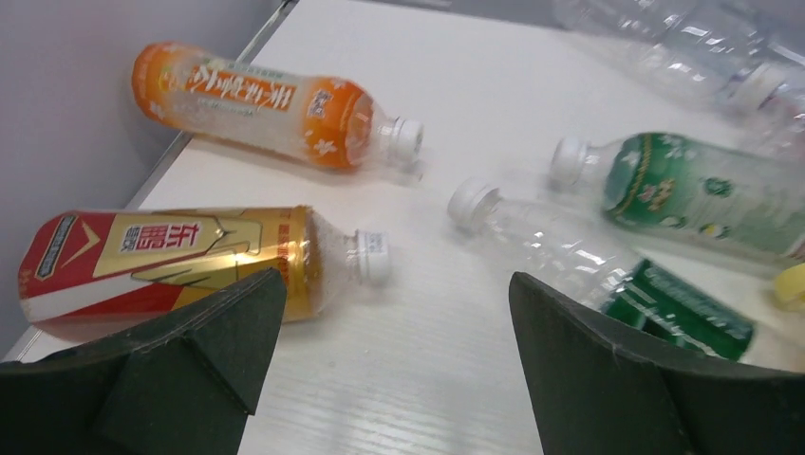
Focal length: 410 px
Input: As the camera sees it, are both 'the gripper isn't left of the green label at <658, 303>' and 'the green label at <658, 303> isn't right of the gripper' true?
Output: No
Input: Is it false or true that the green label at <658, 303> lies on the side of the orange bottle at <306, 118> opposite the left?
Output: True
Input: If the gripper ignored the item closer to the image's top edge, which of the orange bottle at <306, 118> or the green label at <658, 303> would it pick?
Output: The green label
